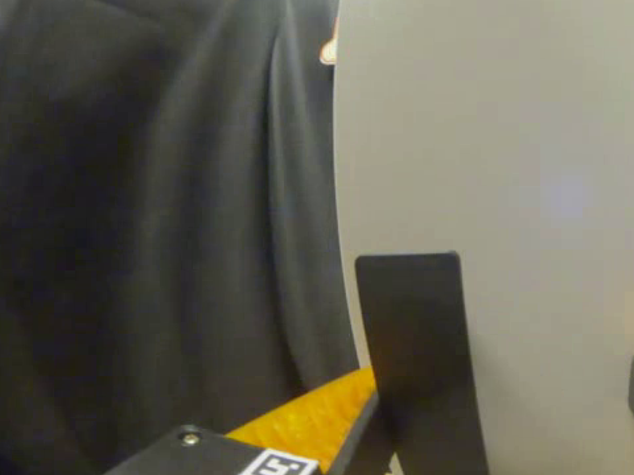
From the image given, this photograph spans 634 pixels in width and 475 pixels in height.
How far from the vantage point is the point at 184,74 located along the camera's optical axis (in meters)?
0.77

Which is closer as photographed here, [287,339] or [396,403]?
[396,403]

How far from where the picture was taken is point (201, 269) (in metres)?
0.77

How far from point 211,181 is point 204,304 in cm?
24.6

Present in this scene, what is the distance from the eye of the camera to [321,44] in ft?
2.68

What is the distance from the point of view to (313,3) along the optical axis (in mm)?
849

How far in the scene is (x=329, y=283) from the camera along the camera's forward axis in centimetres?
76.6

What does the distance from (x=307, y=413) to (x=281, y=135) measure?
767mm

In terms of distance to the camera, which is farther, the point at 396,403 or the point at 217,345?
the point at 217,345

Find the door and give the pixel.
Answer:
(600,96)

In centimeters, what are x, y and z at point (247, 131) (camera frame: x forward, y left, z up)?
(83.8, 15.0, 22.6)

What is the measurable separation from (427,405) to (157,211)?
70.1 cm

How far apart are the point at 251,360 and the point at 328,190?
0.38 metres

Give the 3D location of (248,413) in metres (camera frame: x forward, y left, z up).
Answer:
(0.757, 0.166, -0.366)

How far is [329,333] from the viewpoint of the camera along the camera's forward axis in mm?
768

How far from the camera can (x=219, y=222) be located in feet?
2.62

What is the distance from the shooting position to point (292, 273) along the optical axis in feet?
2.64
